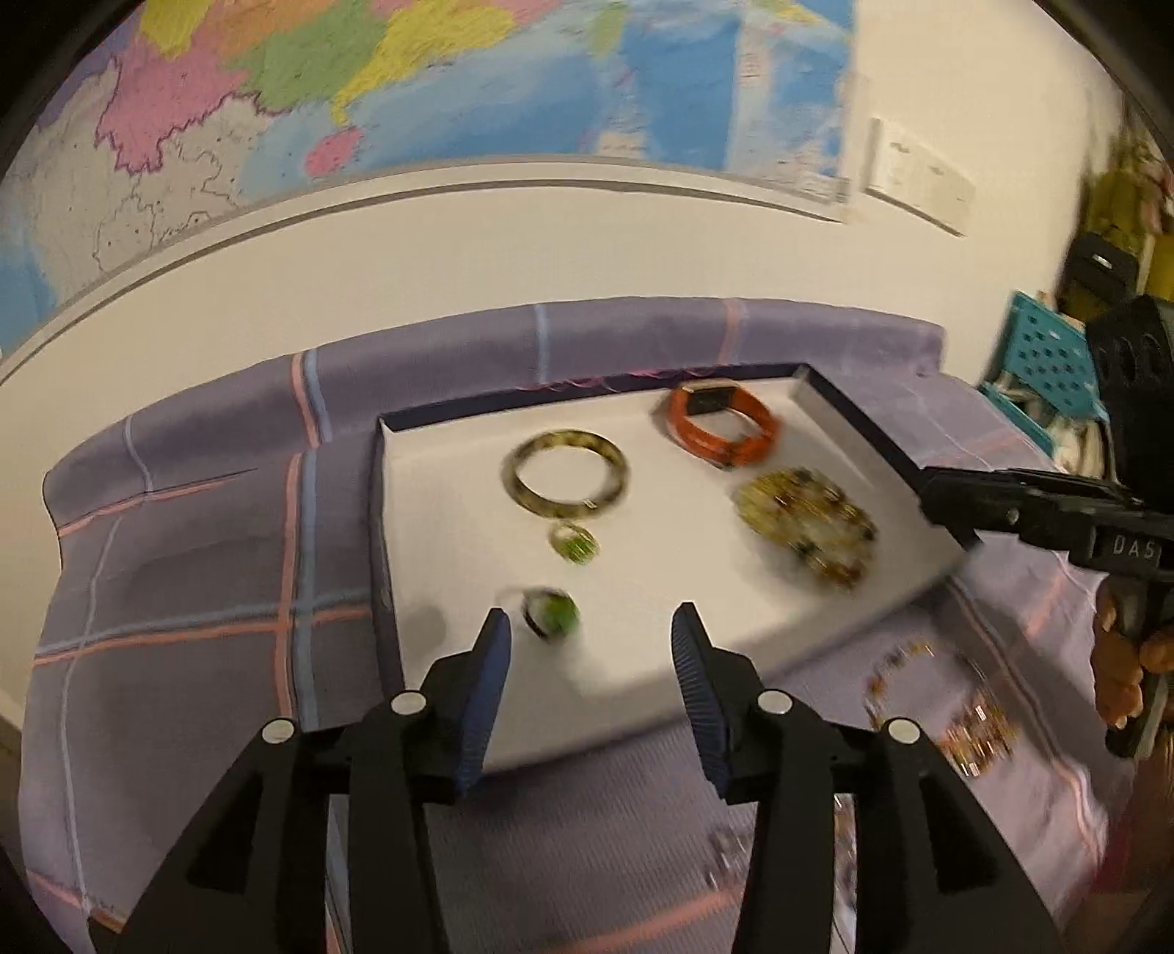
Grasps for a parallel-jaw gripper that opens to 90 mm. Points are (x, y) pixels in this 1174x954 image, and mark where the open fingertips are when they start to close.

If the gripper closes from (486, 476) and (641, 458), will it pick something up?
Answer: Yes

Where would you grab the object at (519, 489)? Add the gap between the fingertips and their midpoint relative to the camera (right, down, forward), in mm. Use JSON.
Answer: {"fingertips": [[489, 481], [643, 466]], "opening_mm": 83, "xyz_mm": [-11, -18, 236]}

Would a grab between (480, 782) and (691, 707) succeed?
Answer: Yes

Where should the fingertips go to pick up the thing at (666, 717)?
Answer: [[583, 716], [609, 782]]

